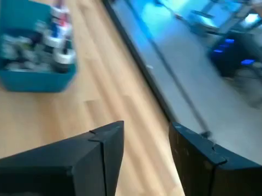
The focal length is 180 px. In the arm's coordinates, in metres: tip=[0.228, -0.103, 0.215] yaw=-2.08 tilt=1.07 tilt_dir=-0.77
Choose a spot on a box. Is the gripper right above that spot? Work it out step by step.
Box: pixel (30, 60)
Spot straight below the gripper: (75, 190)
Gap right in the picture ≈ -0.129 m
Gap up in the picture ≈ 0.205 m
Picture right, in the arm's axes = (cos(yaw), sin(yaw)) = (cos(-2.08), sin(-2.08)) = (-0.487, -0.873)
Picture up, in the arm's axes = (-sin(yaw), cos(yaw)) = (0.873, -0.487)
Move = gap right * picture right + gap up * picture up = -0.129 * (-0.487, -0.873) + 0.205 * (0.873, -0.487) = (0.242, 0.013) m
Target = tip + move = (0.228, -0.103) + (0.242, 0.013) = (0.470, -0.090) m
Length of the move = sqrt(0.242^2 + 0.013^2) = 0.242 m
Lined up (within 0.02 m)? 0.242 >= 0.02, so no
